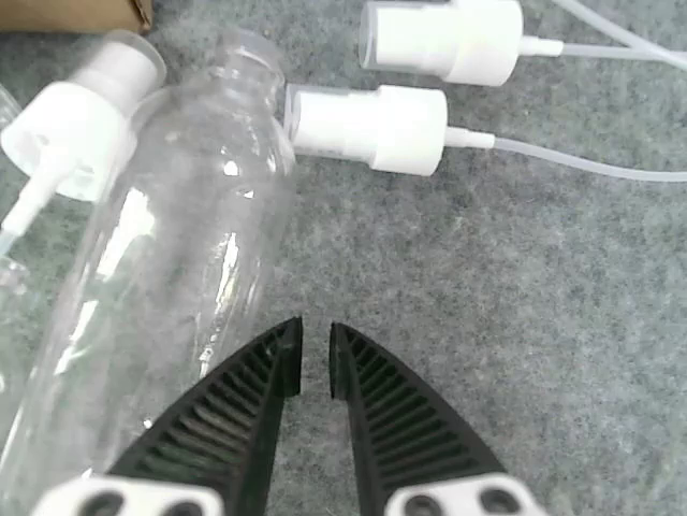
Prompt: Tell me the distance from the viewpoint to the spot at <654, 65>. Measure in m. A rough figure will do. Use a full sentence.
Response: The estimated depth of the spot at <654, 65> from the camera is 0.16 metres.

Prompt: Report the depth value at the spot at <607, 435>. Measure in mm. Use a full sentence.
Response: The camera sees the spot at <607, 435> at a depth of 148 millimetres.

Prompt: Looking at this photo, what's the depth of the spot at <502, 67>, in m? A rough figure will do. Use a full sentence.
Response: The distance from the camera to the spot at <502, 67> is 0.14 metres.

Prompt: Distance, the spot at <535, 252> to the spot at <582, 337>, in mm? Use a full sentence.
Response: The vector from the spot at <535, 252> to the spot at <582, 337> has a length of 30 millimetres.

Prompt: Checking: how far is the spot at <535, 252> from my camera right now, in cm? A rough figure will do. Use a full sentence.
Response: Along the camera's viewing axis, the spot at <535, 252> is 15 centimetres out.

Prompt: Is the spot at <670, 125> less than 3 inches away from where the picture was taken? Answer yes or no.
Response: No.

